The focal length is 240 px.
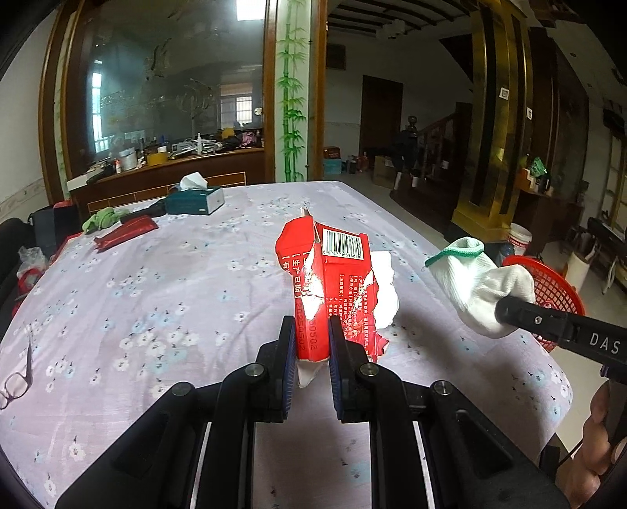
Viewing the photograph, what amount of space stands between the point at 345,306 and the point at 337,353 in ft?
0.167

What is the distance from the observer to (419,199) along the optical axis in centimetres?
272.9

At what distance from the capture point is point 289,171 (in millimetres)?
1310

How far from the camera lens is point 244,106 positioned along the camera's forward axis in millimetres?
1032

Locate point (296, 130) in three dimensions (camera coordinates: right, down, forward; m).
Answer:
(-0.090, -0.713, 1.190)

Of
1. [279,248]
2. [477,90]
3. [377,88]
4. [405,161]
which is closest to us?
[279,248]

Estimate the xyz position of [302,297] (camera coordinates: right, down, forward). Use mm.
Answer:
(-4, 16, 105)

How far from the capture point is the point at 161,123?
37.18 inches

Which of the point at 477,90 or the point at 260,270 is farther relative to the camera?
the point at 477,90

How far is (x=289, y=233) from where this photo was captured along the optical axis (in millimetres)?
118

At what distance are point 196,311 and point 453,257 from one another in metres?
0.287

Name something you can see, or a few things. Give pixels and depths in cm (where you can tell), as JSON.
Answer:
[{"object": "glove", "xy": [476, 285], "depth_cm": 15.1}, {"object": "lilac flowered cloth", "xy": [156, 293], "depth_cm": 29.8}, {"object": "green rag", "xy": [102, 219]}, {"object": "red packet", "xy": [125, 235], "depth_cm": 43.2}, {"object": "teal tissue box", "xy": [193, 199], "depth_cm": 53.4}, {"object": "torn red snack wrapper", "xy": [325, 282]}]

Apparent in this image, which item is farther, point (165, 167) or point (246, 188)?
point (165, 167)

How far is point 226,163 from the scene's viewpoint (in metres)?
1.038

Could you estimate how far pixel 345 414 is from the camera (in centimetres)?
6.4

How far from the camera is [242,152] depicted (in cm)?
104.1

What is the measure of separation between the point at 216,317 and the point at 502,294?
11.44 inches

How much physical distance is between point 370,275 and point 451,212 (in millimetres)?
2538
